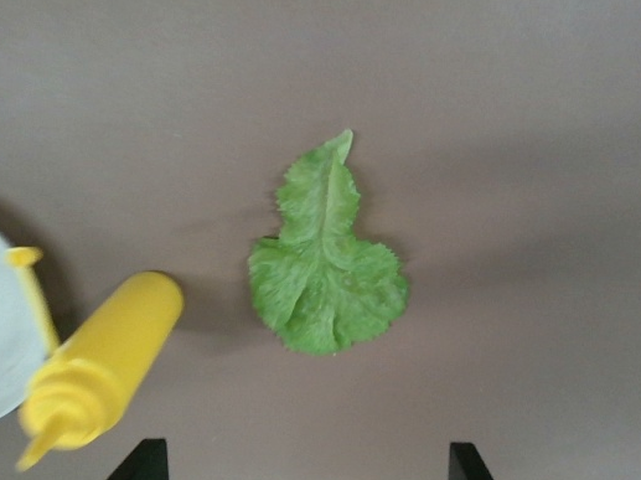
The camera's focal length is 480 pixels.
1. Suppose the yellow bottle seen at column 81, row 393 and the leaf trade spots. Would the yellow bottle seen at column 81, row 393 then be the one farther right in the image?
(A) no
(B) yes
B
2. Seen from the camera, in which direction would pushing the leaf sideways first bring it nearer to the yellow bottle seen at column 81, row 393: left or right?
(A) right
(B) left
B
3. Taking the top-left corner as the origin, which would have the maximum y pixel coordinate, the leaf or the yellow bottle seen at column 81, row 393?
(A) the leaf
(B) the yellow bottle
B
4. If a robot cleared objects in order of distance from the camera, nearest first, would the leaf be cleared before the yellow bottle seen at column 81, row 393?
(A) yes
(B) no
B
